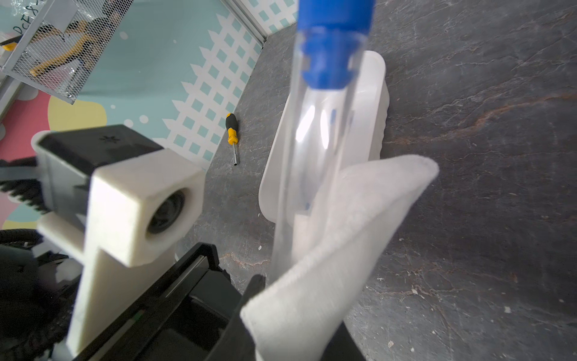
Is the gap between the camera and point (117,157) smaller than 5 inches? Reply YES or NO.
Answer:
YES
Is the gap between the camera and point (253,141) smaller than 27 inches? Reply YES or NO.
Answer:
YES
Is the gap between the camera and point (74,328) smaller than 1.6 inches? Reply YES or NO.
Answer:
NO
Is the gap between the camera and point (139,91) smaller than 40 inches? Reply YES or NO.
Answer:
YES
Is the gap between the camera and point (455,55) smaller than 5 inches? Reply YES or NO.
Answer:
NO
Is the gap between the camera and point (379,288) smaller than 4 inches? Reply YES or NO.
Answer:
NO
